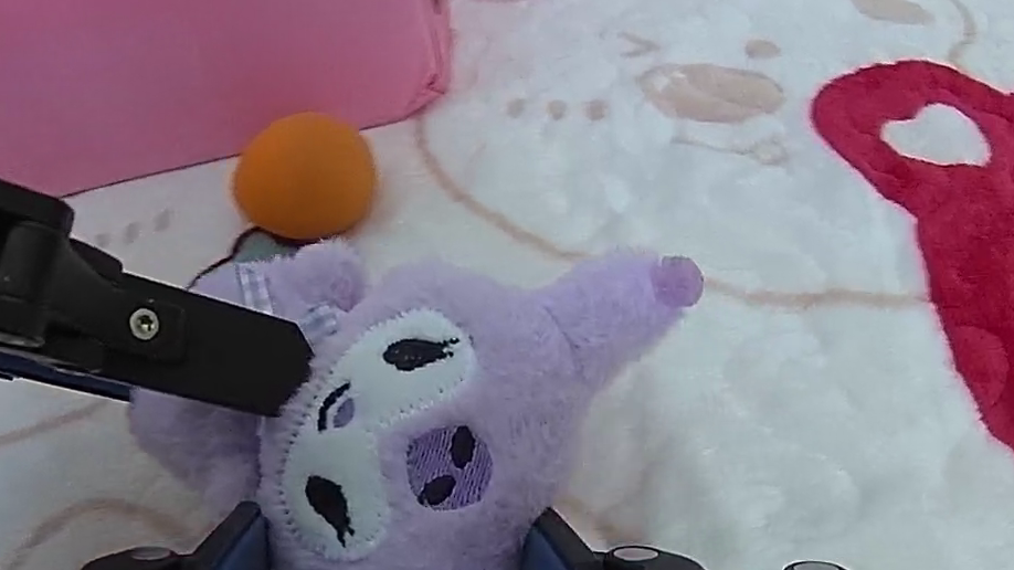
<question>If you slide a card upward over the picture from the bottom, which of the orange makeup sponge or the purple plush toy disappears later?</question>
<answer>the orange makeup sponge</answer>
<question>If someone wrongly assumed the purple plush toy and the orange makeup sponge were equally far from the camera, would they overestimate or underestimate how big the purple plush toy is compared with the orange makeup sponge?</question>
<answer>overestimate</answer>
<question>Considering only the orange makeup sponge and the purple plush toy, is the purple plush toy in the background or the foreground?</question>
<answer>the foreground</answer>
<question>If the image is split into two equal columns numbered 0 and 1 from the right, which holds the orange makeup sponge, column 0 or column 1?</question>
<answer>column 1</answer>
<question>Hit the orange makeup sponge sideways toward the nearest side edge of the frame. Which way is that, right or left?</question>
<answer>left</answer>
<question>If this photo were turned upside down, which would then appear higher in it: the purple plush toy or the orange makeup sponge?</question>
<answer>the purple plush toy</answer>
